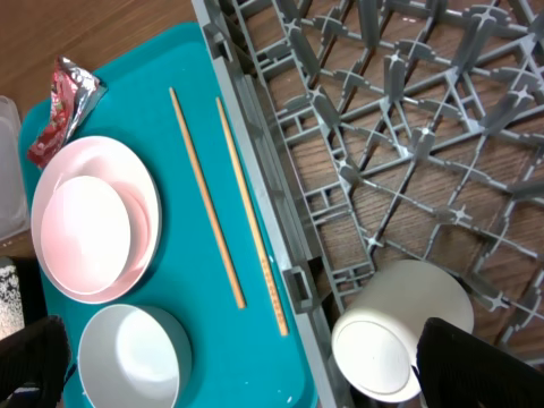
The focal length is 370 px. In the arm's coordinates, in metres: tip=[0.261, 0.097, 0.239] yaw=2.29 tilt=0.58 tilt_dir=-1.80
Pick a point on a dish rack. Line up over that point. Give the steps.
Dish rack: pixel (401, 126)
Going straight down, the gripper lands at: (342, 253)
Gap right in the image ≈ 0.048 m
Gap up in the image ≈ 0.105 m
Image right, in the arm's axes = (cos(yaw), sin(yaw)) = (cos(2.29), sin(2.29)) = (-0.659, 0.752)
Image up, in the arm's axes = (-sin(yaw), cos(yaw)) = (-0.752, -0.659)
Move = gap right · image right + gap up · image up = 0.048 · (-0.659, 0.752) + 0.105 · (-0.752, -0.659) = (-0.111, -0.033) m
New position = tip + move = (0.261, 0.097) + (-0.111, -0.033) = (0.150, 0.064) m
Length of the move = √((-0.111)² + (-0.033)²) = 0.116 m
Already lined up (within 0.02 m)? 0.116 ≥ 0.02, so no
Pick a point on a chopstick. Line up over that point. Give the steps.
Chopstick: pixel (175, 101)
Going straight down, the gripper lands at: (342, 253)
Gap right in the image ≈ -0.174 m
Gap up in the image ≈ 0.154 m
Image right, in the arm's axes = (cos(yaw), sin(yaw)) = (cos(2.29), sin(2.29)) = (-0.659, 0.752)
Image up, in the arm's axes = (-sin(yaw), cos(yaw)) = (-0.752, -0.659)
Move = gap right · image right + gap up · image up = -0.174 · (-0.659, 0.752) + 0.154 · (-0.752, -0.659) = (-0.001, -0.232) m
New position = tip + move = (0.261, 0.097) + (-0.001, -0.232) = (0.260, -0.135) m
Length of the move = √((-0.001)² + (-0.232)²) = 0.232 m
Already lined up (within 0.02 m)? 0.232 ≥ 0.02, so no
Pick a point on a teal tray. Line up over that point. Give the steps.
Teal tray: pixel (251, 373)
Going straight down, the gripper lands at: (342, 253)
Gap right in the image ≈ -0.085 m
Gap up in the image ≈ -0.120 m
Image right, in the arm's axes = (cos(yaw), sin(yaw)) = (cos(2.29), sin(2.29)) = (-0.659, 0.752)
Image up, in the arm's axes = (-sin(yaw), cos(yaw)) = (-0.752, -0.659)
Move = gap right · image right + gap up · image up = -0.085 · (-0.659, 0.752) + (-0.120) · (-0.752, -0.659) = (0.146, 0.015) m
New position = tip + move = (0.261, 0.097) + (0.146, 0.015) = (0.407, 0.112) m
Length of the move = √(0.146² + 0.015²) = 0.147 m
Already lined up (within 0.02 m)? 0.147 ≥ 0.02, so no
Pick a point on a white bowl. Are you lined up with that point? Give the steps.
White bowl: pixel (135, 351)
Going straight down, the gripper lands at: (342, 253)
Gap right in the image ≈ -0.219 m
Gap up in the image ≈ -0.118 m
Image right, in the arm's axes = (cos(yaw), sin(yaw)) = (cos(2.29), sin(2.29)) = (-0.659, 0.752)
Image up, in the arm's axes = (-sin(yaw), cos(yaw)) = (-0.752, -0.659)
Move = gap right · image right + gap up · image up = -0.219 · (-0.659, 0.752) + (-0.118) · (-0.752, -0.659) = (0.233, -0.087) m
New position = tip + move = (0.261, 0.097) + (0.233, -0.087) = (0.494, 0.010) m
Length of the move = √(0.233² + (-0.087)²) = 0.249 m
Lined up (within 0.02 m)? 0.249 ≥ 0.02, so no
